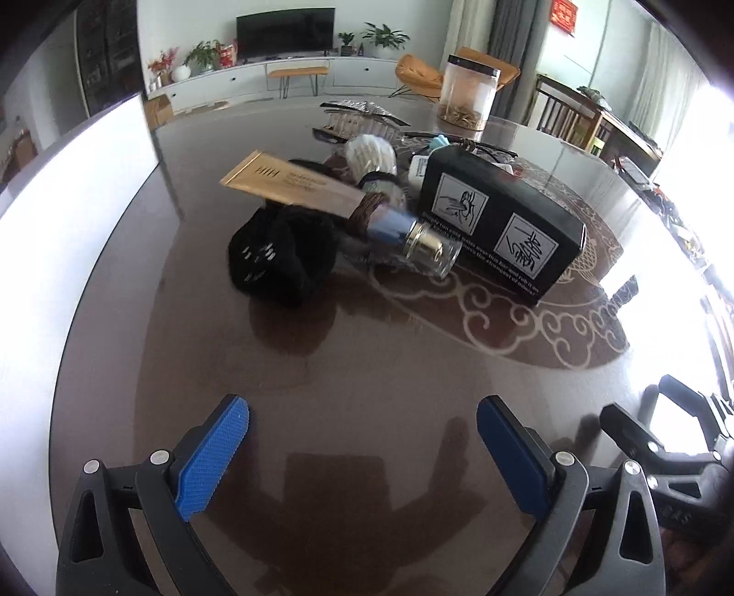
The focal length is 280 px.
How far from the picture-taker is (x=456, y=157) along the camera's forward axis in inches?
4.71

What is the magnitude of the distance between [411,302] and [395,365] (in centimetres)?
3.5

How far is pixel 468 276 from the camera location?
0.152 m

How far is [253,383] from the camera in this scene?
11.1 cm

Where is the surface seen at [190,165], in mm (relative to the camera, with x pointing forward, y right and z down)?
(215, -169, -151)

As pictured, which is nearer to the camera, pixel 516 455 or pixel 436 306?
pixel 516 455

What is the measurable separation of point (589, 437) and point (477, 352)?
82 mm

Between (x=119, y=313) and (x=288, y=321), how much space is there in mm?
108

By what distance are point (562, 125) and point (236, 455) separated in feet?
9.236

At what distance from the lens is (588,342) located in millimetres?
133

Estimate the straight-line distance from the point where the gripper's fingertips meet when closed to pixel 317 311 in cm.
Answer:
4.2

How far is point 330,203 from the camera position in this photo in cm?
12.2

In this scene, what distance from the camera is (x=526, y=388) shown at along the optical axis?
0.382 feet

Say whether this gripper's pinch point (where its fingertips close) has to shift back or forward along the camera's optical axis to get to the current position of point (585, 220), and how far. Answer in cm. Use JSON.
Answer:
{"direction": "forward", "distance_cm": 8.9}

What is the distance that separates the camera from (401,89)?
1810 mm

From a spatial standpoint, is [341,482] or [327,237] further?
[327,237]

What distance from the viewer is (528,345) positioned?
13.0 centimetres

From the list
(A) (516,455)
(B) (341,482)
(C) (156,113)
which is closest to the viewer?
(A) (516,455)

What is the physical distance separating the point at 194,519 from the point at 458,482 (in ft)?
0.351

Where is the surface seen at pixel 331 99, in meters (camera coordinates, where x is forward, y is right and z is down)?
(0.347, -0.045, -0.341)

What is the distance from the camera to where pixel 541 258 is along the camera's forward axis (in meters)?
0.117

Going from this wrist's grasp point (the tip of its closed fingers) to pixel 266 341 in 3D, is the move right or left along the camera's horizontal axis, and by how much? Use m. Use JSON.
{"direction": "left", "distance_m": 0.042}

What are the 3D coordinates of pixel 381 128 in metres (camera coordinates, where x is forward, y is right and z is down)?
(0.201, 0.018, -0.160)

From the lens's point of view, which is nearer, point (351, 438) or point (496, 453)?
point (496, 453)

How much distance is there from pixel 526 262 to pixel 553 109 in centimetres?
266.7

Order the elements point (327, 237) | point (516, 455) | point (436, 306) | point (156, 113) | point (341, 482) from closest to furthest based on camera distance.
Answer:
1. point (516, 455)
2. point (341, 482)
3. point (327, 237)
4. point (436, 306)
5. point (156, 113)

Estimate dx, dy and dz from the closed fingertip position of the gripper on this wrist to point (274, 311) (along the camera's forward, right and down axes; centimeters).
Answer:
(0.0, -4.1, -3.7)
